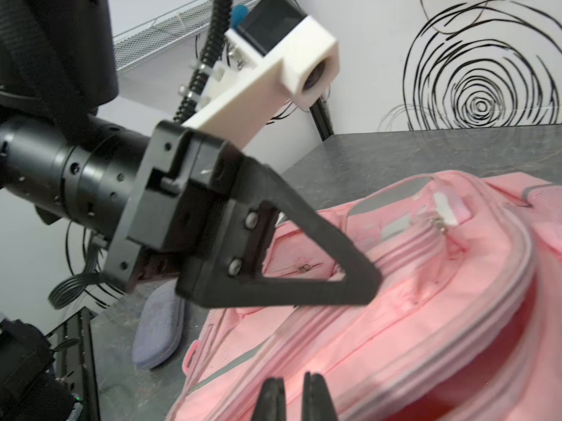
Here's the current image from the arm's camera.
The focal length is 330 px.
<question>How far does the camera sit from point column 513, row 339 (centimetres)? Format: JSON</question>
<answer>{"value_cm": 11.8}</answer>
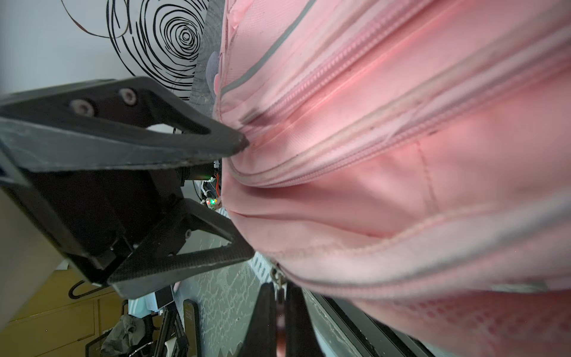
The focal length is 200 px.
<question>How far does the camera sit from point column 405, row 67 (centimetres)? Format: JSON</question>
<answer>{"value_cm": 5.4}</answer>
